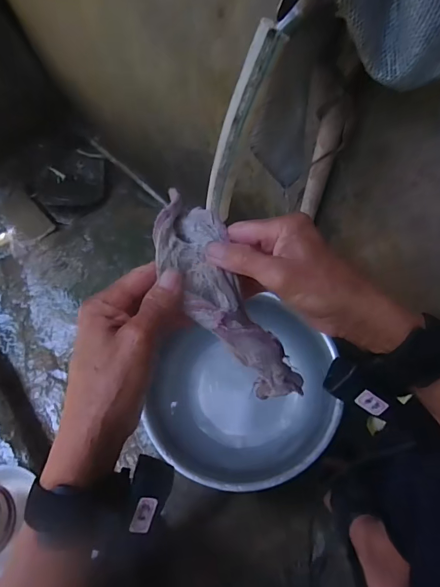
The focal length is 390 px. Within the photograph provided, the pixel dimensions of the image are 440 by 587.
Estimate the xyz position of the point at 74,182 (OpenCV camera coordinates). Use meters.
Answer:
(-0.448, -0.342, 1.208)

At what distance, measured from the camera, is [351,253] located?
0.603 meters

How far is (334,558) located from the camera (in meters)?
0.713

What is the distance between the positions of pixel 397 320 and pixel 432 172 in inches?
8.20

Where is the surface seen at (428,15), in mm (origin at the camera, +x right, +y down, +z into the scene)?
(147, -195, 277)

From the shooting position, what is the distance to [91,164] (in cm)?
122.4

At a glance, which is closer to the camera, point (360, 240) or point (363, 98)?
point (363, 98)

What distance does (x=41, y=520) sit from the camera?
243 mm

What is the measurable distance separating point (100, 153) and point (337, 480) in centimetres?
110.5

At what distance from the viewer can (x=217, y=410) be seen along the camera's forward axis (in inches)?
30.85

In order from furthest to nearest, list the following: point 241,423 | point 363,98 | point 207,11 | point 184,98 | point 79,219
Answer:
point 79,219
point 241,423
point 184,98
point 207,11
point 363,98

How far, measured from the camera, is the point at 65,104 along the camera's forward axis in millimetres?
1179

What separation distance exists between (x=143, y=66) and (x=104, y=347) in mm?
629

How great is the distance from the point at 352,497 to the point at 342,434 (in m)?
0.109

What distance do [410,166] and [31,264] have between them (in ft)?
3.164

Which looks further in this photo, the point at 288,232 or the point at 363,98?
the point at 363,98

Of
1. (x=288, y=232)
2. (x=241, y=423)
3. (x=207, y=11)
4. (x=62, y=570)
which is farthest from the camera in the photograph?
(x=241, y=423)

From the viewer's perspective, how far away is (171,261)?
312mm

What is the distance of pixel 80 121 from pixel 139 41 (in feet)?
2.076

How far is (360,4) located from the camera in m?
0.288

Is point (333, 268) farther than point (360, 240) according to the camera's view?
No

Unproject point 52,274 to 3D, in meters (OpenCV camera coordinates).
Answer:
(-0.449, -0.050, 1.057)

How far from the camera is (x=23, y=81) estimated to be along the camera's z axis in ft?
3.663
